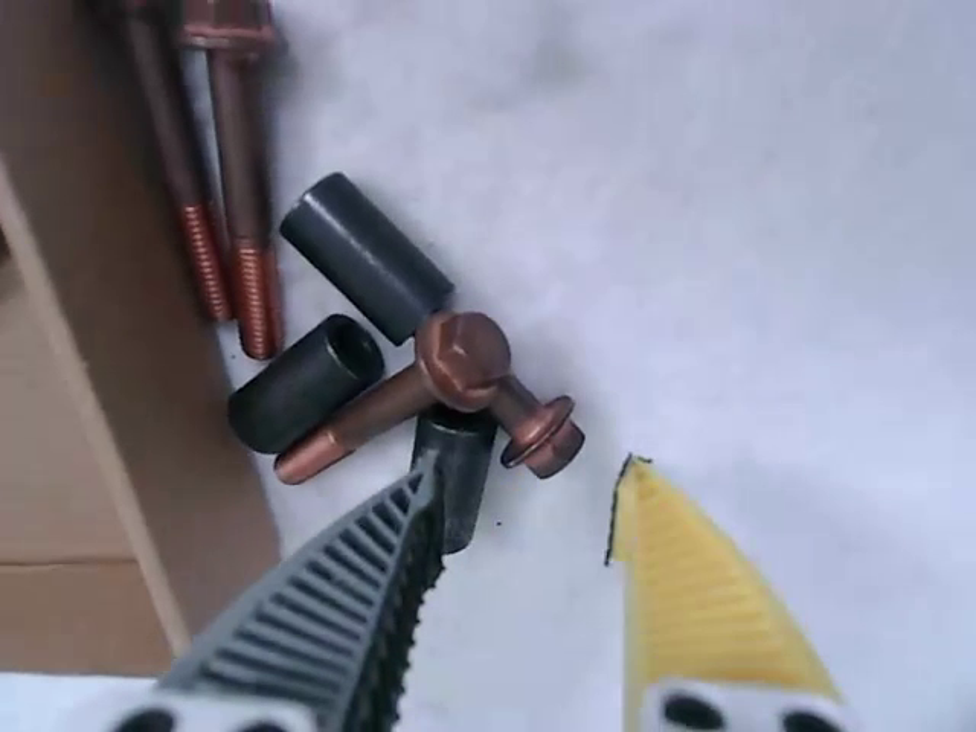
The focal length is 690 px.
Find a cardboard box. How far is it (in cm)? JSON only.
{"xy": [138, 526], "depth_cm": 14.3}
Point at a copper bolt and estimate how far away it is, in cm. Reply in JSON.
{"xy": [462, 365], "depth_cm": 13.7}
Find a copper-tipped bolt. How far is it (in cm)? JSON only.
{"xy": [174, 121], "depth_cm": 15.1}
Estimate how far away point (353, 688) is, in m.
0.081
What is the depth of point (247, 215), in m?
0.154
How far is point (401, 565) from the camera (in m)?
0.102
